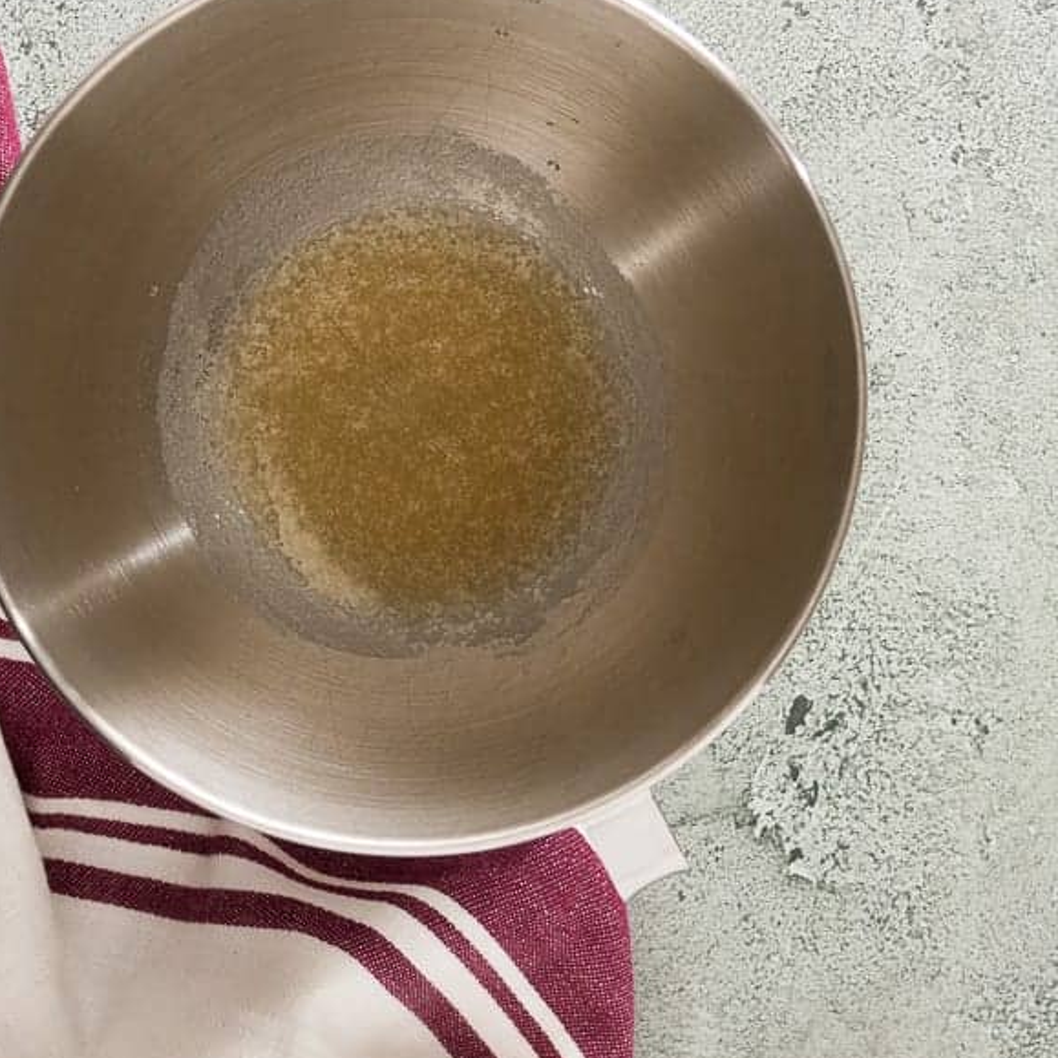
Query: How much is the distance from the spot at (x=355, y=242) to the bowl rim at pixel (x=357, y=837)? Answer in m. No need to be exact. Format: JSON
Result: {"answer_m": 0.16}
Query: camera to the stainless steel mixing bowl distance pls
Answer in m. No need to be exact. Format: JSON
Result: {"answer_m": 0.63}
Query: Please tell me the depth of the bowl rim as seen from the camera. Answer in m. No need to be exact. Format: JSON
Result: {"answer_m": 0.59}
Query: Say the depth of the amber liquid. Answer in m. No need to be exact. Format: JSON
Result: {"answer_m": 0.63}
